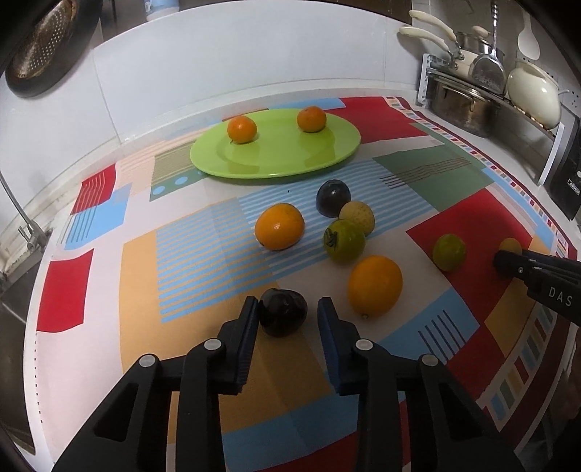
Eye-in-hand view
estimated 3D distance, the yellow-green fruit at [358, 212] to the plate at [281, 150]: 0.153 m
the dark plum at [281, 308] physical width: 0.025 m
